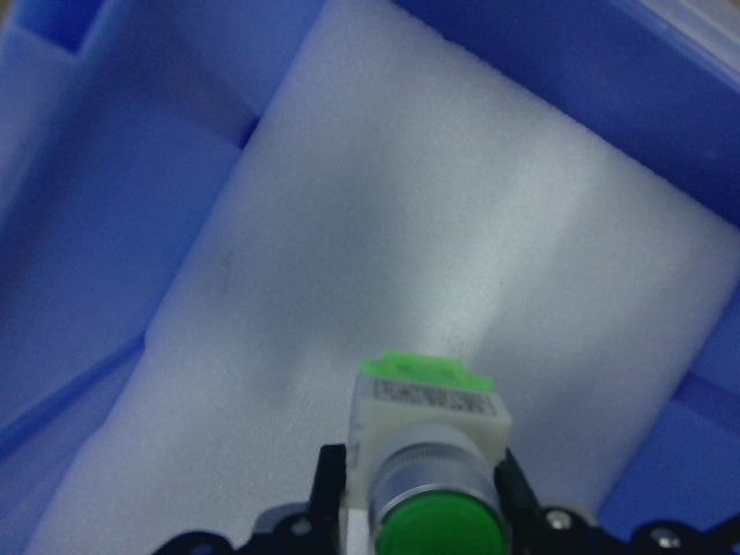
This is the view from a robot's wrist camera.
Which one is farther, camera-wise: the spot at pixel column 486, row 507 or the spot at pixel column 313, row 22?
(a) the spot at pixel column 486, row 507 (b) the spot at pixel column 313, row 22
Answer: b
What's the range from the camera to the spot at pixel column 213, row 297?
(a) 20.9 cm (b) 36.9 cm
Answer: a
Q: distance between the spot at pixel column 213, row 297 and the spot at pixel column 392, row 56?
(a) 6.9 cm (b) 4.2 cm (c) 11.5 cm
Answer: c
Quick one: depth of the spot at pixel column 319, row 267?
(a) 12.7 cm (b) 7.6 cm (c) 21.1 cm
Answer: c
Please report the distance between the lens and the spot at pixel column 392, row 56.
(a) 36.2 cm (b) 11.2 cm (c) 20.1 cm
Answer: c
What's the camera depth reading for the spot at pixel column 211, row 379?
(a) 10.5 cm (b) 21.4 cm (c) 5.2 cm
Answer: b
